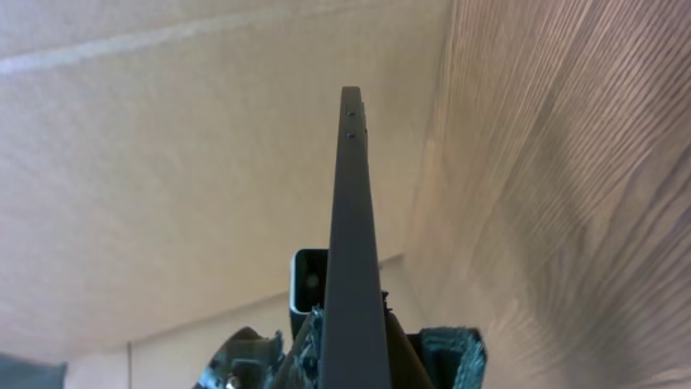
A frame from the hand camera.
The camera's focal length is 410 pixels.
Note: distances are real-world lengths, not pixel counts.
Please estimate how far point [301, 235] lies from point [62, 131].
40.0 cm.
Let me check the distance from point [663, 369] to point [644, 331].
3.0 cm.
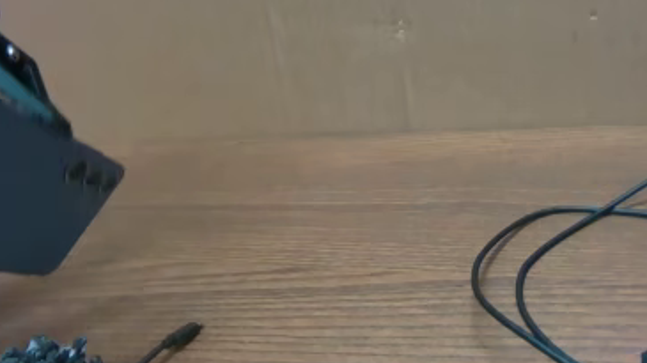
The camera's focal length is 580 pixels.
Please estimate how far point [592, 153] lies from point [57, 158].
45.2 cm.
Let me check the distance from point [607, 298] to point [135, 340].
31.9 cm.
